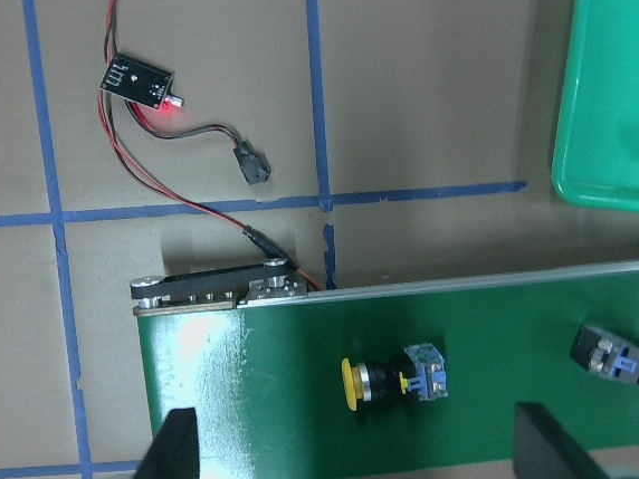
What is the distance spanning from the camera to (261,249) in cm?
46.6

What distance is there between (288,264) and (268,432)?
0.141 m

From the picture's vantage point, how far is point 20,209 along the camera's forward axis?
45.4 centimetres

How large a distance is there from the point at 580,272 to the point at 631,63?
0.207 metres

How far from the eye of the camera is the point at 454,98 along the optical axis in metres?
0.462

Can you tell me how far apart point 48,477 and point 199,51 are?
42.0cm

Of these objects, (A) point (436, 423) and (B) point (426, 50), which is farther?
(B) point (426, 50)

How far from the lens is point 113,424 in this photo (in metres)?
0.486

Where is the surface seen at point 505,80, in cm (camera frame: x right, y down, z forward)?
(16.6, -14.2, 46.3)

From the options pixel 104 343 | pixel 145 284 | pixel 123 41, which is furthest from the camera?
pixel 104 343

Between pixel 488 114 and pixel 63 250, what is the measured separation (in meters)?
0.401

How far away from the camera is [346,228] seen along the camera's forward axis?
18.58 inches

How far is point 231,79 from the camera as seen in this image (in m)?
0.448

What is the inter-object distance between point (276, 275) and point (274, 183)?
0.086m

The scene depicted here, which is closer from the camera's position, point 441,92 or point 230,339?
point 230,339

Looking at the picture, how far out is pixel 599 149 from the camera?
0.477 metres

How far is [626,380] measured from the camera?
41.4 centimetres

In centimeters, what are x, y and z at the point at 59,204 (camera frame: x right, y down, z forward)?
(-23.0, -3.1, 45.5)

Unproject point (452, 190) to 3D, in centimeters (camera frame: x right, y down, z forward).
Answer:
(12.2, -4.5, 47.3)

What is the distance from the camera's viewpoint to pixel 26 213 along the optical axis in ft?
1.491

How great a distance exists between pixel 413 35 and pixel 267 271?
242 mm

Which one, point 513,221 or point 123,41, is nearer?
point 123,41

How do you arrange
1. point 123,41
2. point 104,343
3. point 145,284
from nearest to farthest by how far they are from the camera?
point 145,284 → point 123,41 → point 104,343
